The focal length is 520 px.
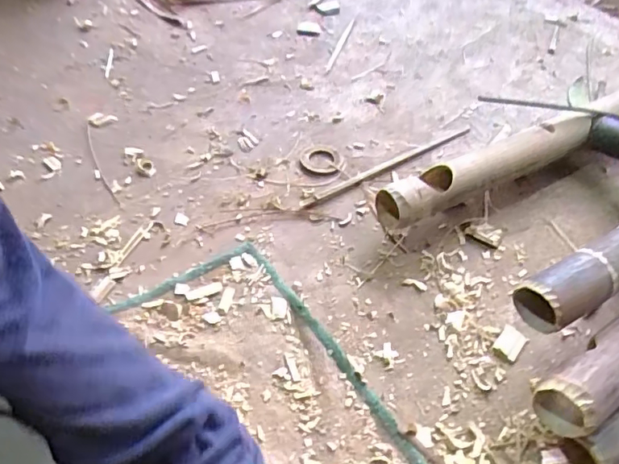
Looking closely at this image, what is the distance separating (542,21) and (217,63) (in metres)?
0.740

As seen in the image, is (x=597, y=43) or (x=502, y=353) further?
(x=597, y=43)

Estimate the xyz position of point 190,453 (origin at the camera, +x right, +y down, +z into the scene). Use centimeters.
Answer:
(-6.0, 11.2, 26.5)

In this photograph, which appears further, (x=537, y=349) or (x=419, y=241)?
(x=419, y=241)

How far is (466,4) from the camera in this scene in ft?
3.846

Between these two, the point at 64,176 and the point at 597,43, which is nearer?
the point at 64,176

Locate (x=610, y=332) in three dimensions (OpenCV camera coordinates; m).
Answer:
(0.323, 0.108, 0.564)

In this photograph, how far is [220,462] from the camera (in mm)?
276

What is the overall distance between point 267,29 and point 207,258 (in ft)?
1.943

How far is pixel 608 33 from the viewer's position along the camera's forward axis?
116.9 centimetres

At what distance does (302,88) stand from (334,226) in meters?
0.342

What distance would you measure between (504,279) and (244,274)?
360mm

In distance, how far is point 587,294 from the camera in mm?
557

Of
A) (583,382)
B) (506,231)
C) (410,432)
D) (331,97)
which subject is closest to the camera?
(583,382)

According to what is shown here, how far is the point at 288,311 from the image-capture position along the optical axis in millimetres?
674

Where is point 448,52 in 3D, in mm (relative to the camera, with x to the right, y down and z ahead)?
(288, -372, 1087)

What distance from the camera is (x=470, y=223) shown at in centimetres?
77.6

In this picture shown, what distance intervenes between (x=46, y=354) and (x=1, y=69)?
941 mm

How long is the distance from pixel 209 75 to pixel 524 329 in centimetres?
68.9

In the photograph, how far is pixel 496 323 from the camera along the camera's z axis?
682 mm

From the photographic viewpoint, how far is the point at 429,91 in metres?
0.999

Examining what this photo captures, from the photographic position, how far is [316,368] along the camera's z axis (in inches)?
24.60

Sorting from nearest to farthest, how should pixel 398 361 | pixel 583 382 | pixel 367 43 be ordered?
1. pixel 583 382
2. pixel 398 361
3. pixel 367 43
